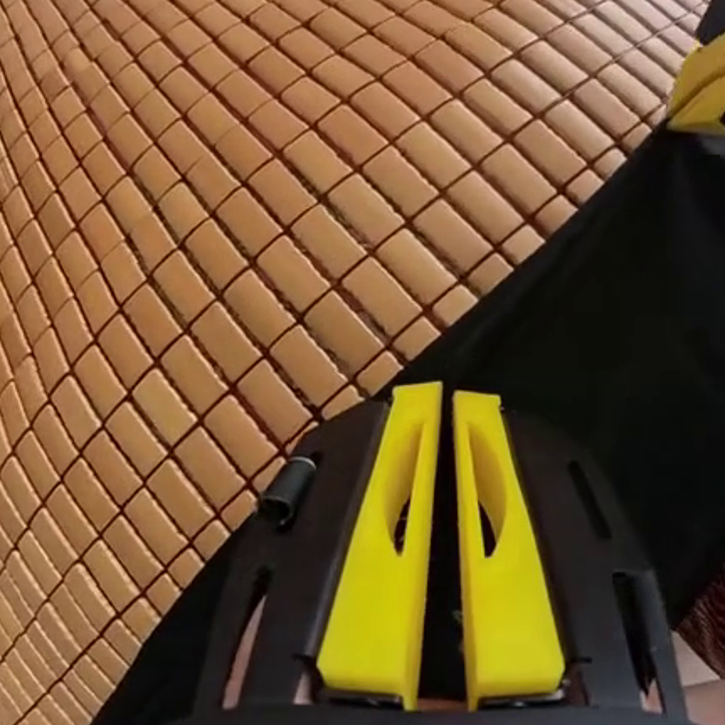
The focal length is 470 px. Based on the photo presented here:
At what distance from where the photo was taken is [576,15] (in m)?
0.244

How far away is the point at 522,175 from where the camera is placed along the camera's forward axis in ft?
0.760

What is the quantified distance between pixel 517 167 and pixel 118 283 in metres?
0.234

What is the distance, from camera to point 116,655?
0.782 ft

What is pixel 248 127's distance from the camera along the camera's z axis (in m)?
0.264

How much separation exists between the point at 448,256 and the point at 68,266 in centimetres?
23.7

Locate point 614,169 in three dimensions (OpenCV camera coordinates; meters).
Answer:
(0.135, -0.110, 0.225)

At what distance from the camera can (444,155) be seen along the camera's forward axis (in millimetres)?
239

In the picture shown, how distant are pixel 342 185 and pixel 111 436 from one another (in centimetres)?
18.7

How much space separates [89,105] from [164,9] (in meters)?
0.094

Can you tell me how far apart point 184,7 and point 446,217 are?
277 millimetres

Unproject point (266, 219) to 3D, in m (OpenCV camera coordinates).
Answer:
(-0.053, -0.076, 0.250)

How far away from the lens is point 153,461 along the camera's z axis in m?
0.244

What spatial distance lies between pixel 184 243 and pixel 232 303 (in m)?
0.051

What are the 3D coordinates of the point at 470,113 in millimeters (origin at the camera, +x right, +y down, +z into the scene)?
(55, -140, 241)

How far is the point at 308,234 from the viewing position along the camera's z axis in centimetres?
24.4

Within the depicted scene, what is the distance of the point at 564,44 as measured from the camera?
24.0 centimetres

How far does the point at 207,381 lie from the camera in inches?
9.60
